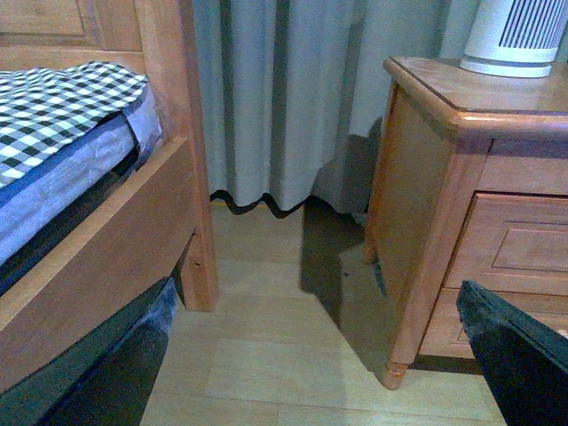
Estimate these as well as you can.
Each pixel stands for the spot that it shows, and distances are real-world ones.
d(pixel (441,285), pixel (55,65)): 62.4 cm.
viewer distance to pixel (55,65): 49.9 cm.
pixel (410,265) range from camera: 49.6 cm.
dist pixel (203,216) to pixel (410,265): 34.0 cm.
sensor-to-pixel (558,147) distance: 36.3 cm.
